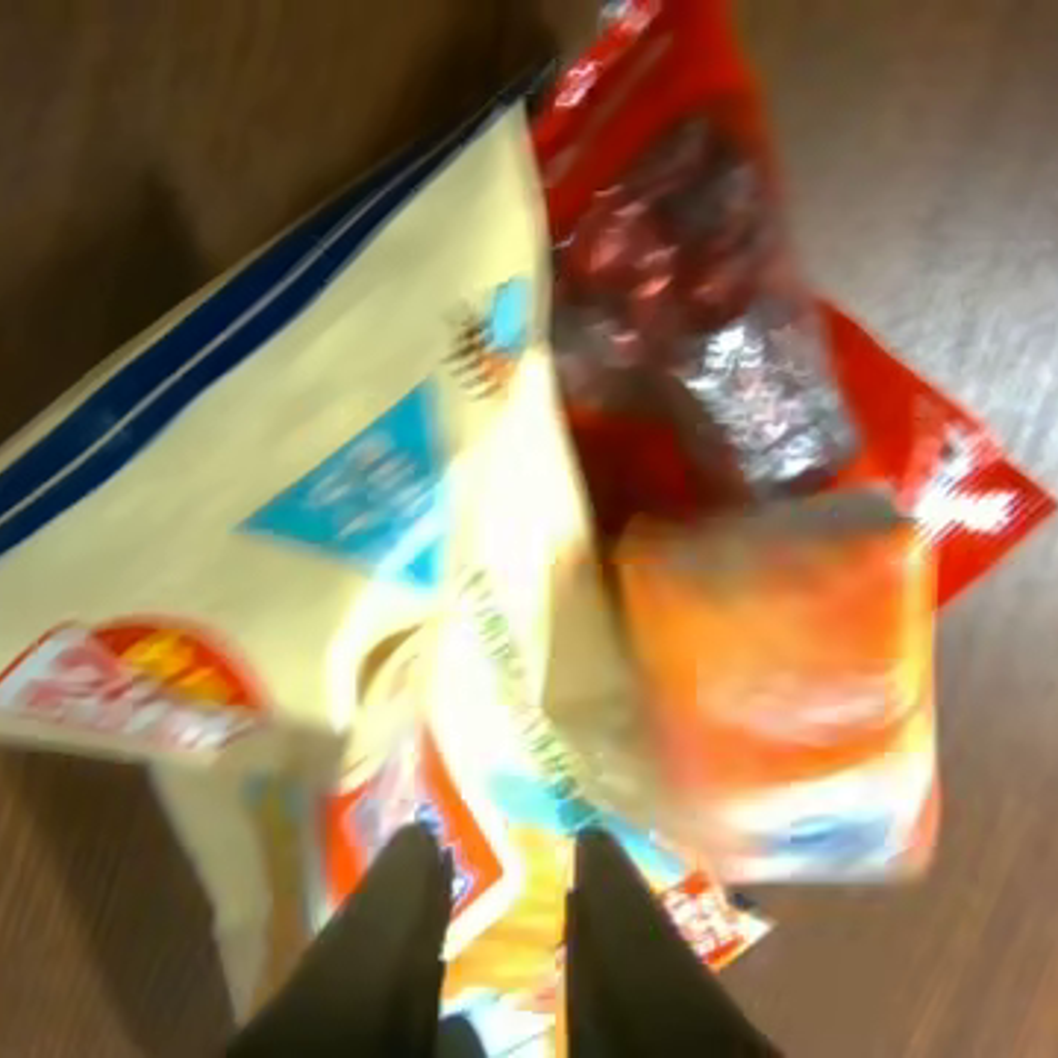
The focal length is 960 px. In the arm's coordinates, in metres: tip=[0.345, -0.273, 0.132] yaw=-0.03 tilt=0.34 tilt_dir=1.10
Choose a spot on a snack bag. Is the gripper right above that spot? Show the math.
Snack bag: pixel (236, 515)
Going straight down, the gripper lands at: (433, 657)
Gap right in the picture ≈ -0.030 m
Gap up in the picture ≈ 0.031 m
Picture right, in the arm's axes = (cos(yaw), sin(yaw)) = (cos(-0.03), sin(-0.03)) = (1.000, -0.030)
Picture up, in the arm's axes = (-sin(yaw), cos(yaw)) = (0.030, 1.000)
Move = gap right × picture right + gap up × picture up = -0.030 × (1.000, -0.030) + 0.031 × (0.030, 1.000) = (-0.029, 0.032) m
New position = tip + move = (0.345, -0.273) + (-0.029, 0.032) = (0.316, -0.241) m
Length of the move = √((-0.029)² + 0.032²) = 0.043 m
Lined up (within 0.02 m)? 0.043 ≥ 0.02, so no
